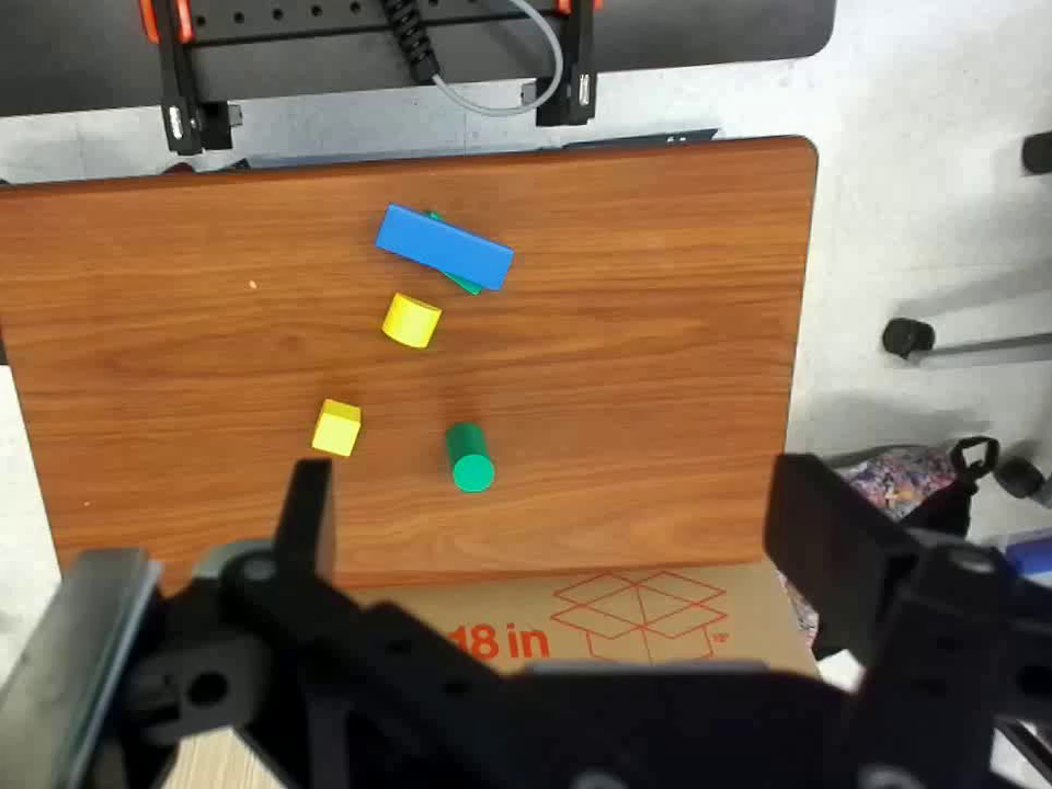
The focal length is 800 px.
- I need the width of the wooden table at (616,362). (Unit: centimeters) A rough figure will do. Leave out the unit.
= 34
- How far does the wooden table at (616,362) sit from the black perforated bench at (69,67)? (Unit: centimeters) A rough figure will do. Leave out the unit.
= 44
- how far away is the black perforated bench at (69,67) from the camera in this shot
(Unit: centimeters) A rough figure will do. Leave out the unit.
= 56
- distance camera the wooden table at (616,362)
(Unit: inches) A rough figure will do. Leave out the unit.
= 24
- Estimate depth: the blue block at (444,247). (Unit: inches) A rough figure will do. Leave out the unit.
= 21
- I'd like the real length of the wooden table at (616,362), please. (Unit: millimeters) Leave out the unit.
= 583
